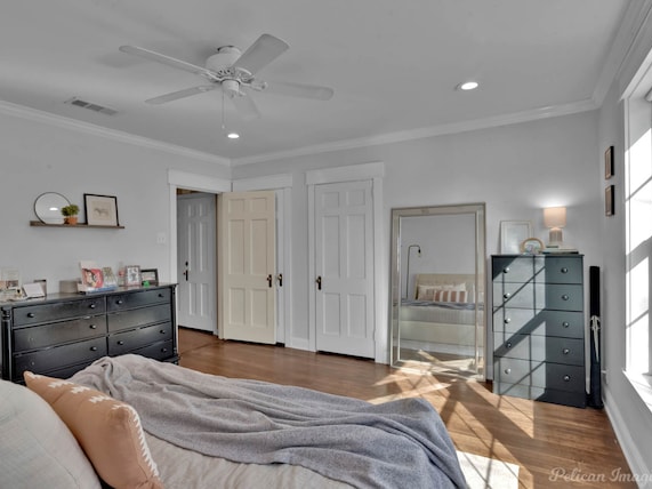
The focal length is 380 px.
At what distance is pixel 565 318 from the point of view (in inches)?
129

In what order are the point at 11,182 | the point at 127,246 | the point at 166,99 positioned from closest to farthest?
the point at 166,99, the point at 11,182, the point at 127,246

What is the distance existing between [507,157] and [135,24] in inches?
132

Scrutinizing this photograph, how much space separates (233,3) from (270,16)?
21 centimetres

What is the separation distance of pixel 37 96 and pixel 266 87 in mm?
2155

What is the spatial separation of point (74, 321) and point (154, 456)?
2295 mm

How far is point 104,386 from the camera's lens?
76.2 inches

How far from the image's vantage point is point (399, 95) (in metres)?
3.22

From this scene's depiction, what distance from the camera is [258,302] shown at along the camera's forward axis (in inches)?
204

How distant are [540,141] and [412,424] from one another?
319 centimetres

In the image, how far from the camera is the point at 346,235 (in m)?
4.63

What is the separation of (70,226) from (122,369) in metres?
2.06

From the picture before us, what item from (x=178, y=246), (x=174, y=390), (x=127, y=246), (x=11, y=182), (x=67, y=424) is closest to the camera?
(x=67, y=424)

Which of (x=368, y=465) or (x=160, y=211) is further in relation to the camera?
(x=160, y=211)

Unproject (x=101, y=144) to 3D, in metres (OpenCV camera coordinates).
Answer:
(-2.35, -1.04, 3.87)

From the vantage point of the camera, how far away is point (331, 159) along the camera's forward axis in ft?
15.6

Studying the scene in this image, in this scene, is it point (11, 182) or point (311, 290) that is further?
point (311, 290)

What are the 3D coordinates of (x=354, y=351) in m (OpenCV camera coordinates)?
(0.34, 1.28, 4.59)

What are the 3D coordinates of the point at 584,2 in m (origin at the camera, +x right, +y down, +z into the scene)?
(1.34, -1.25, 2.03)

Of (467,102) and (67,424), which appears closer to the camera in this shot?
(67,424)

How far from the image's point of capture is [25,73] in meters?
2.61

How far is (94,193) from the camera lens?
3.79 m

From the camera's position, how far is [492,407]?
10.5ft
